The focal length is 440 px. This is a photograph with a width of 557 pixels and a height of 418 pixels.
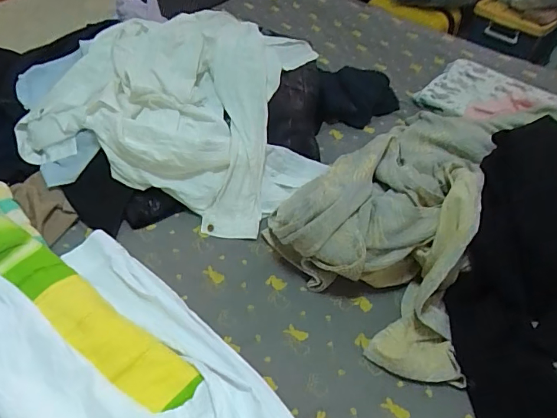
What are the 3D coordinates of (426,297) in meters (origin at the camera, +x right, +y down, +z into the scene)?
(0.233, 0.139, 0.699)

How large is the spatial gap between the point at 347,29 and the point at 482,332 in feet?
3.778

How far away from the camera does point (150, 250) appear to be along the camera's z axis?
837mm

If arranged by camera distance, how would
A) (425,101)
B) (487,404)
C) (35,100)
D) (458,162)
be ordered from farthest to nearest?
1. (425,101)
2. (35,100)
3. (458,162)
4. (487,404)

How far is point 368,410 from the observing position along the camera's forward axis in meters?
0.642

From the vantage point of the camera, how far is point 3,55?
118.0 centimetres

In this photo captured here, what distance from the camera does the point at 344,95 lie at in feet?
4.036

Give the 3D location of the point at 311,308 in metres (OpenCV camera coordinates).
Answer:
(0.057, 0.171, 0.760)

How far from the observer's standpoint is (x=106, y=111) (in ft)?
3.003

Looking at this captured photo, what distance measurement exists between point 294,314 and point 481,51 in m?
1.136

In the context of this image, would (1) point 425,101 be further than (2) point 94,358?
Yes

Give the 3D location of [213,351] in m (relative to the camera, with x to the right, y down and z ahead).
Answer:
(-0.093, 0.205, 0.636)

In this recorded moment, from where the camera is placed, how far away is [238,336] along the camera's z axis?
0.719 m

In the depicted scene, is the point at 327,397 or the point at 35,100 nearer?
the point at 327,397

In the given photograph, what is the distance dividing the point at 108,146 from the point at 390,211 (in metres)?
0.583

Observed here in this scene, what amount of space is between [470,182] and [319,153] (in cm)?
40.9

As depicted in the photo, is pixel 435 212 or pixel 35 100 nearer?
pixel 435 212

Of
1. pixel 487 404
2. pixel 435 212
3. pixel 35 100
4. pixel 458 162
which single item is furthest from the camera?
pixel 35 100

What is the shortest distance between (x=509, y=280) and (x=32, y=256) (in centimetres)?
77.3

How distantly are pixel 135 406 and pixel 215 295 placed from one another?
0.275m

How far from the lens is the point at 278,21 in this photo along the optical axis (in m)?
1.646

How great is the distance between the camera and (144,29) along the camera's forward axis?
1.066 m

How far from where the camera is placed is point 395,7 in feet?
6.145
